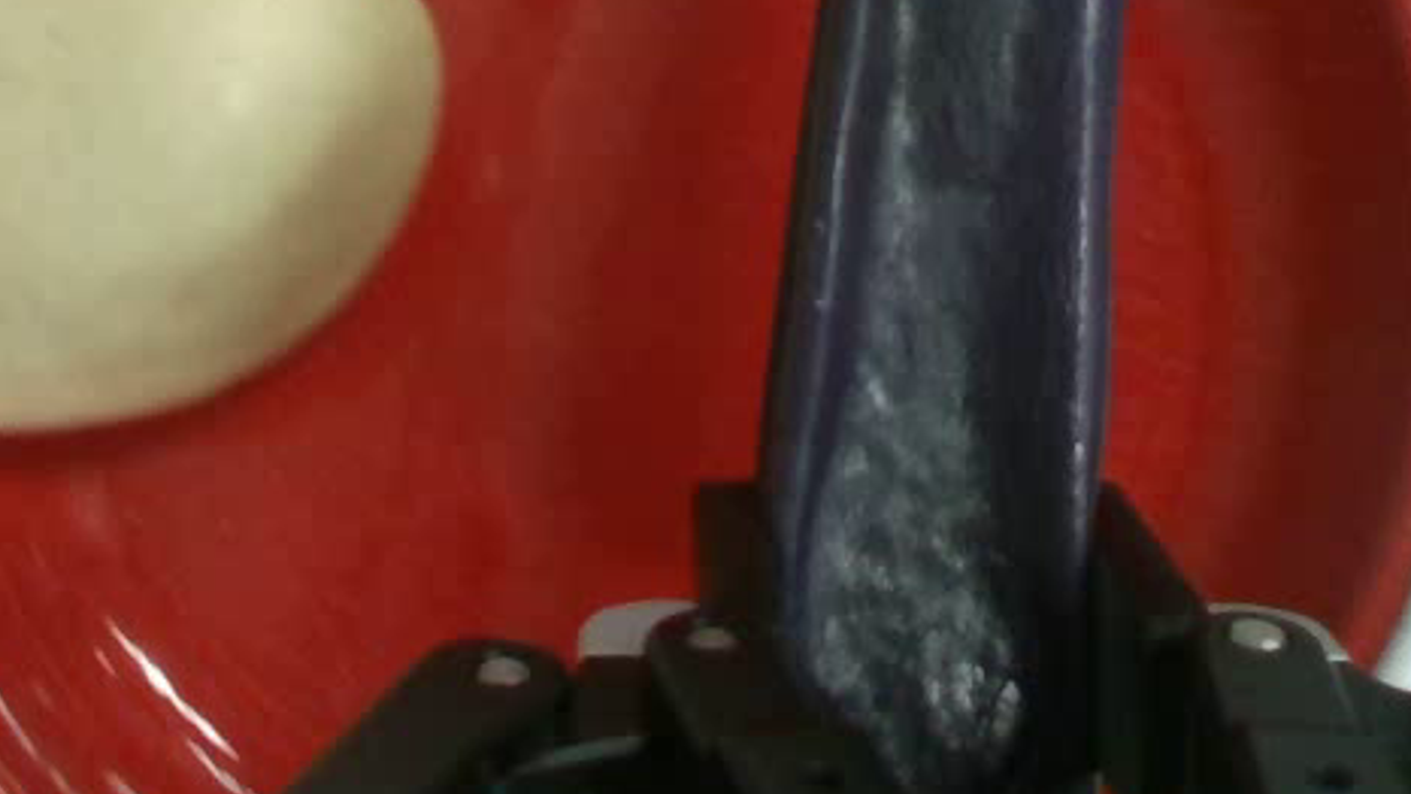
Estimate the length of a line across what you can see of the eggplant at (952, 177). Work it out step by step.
Real span ≈ 3.0 cm
Edges: (799, 165), (1110, 191)
Apparent span = √((1110 − 799)² + (191 − 165)²) = 312 px
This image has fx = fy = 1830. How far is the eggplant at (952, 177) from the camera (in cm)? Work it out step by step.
Distance = focal length × real span / apparent span = 1830 × 3.0 / 312 = 17.6 cm
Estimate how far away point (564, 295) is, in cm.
29.7
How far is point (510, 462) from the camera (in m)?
0.293
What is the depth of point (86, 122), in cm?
24.1
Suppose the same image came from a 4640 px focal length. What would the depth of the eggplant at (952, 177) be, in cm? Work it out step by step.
Distance = focal length × real span / apparent span = 4640 × 3.0 / 312 = 44.6 cm
